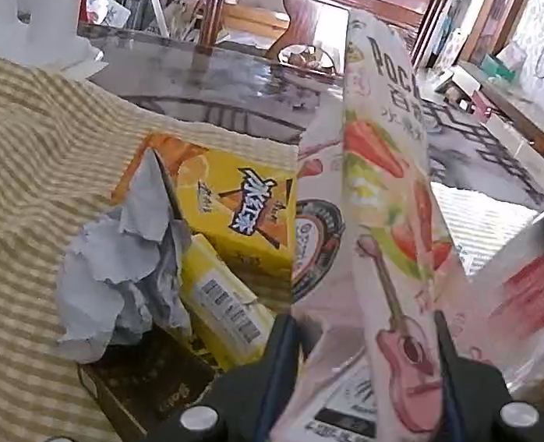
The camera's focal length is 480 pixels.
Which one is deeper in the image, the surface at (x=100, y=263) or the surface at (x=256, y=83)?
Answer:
the surface at (x=256, y=83)
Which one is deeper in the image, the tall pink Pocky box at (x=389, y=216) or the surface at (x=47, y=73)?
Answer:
the surface at (x=47, y=73)
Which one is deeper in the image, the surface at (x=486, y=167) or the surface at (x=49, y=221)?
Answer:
the surface at (x=486, y=167)
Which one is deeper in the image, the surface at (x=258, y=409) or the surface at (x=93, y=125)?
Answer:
the surface at (x=93, y=125)
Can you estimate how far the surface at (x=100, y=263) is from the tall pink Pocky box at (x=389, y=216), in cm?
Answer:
10.6 centimeters
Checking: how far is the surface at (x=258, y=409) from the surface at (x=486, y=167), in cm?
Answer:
63.3 centimeters
